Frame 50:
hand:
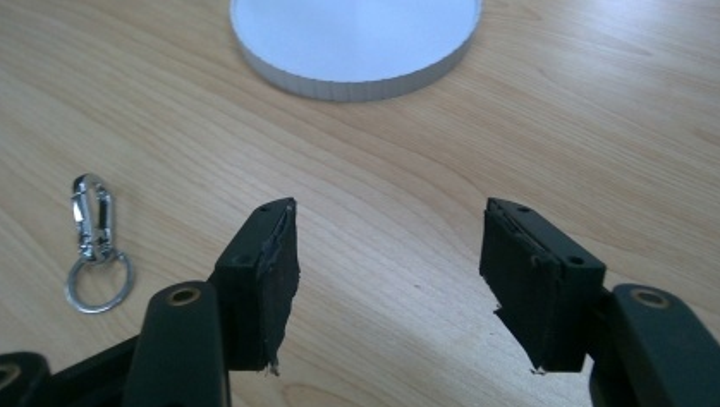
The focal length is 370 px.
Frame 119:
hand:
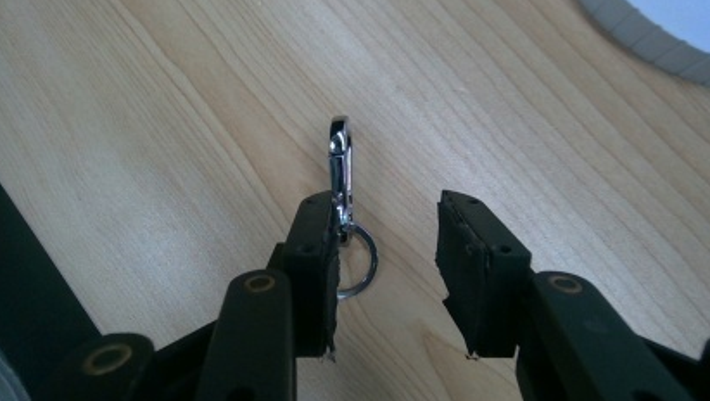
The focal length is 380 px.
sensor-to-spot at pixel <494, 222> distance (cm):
8.3
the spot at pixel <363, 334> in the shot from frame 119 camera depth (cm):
14.3
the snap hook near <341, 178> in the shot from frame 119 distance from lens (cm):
12.9
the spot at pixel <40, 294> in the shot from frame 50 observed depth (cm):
17.2
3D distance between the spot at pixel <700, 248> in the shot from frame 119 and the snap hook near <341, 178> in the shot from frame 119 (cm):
13.8
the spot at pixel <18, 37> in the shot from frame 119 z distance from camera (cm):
16.7
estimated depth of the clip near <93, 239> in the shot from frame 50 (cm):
17.1
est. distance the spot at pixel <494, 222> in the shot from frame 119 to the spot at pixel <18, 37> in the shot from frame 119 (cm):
21.4
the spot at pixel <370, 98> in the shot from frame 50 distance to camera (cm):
22.3
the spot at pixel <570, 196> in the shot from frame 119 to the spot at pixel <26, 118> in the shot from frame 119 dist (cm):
22.9
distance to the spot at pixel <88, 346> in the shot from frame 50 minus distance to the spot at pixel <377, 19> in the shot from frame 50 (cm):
-8.3
